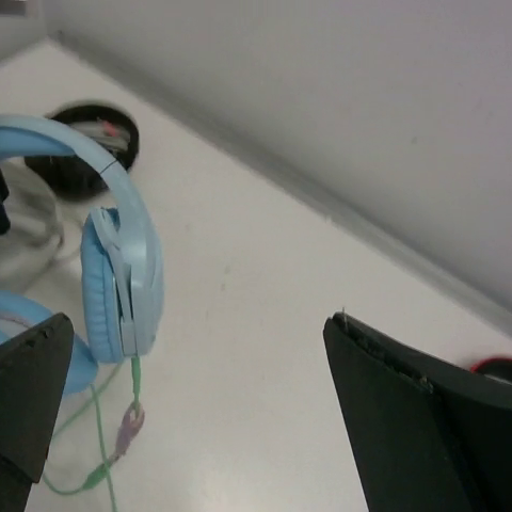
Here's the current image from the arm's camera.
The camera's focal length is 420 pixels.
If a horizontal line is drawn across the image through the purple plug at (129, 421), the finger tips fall above it.
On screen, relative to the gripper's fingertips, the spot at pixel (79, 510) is lower.
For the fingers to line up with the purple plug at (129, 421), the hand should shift 81 millimeters left.
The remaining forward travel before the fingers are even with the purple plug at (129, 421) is 96 millimeters.
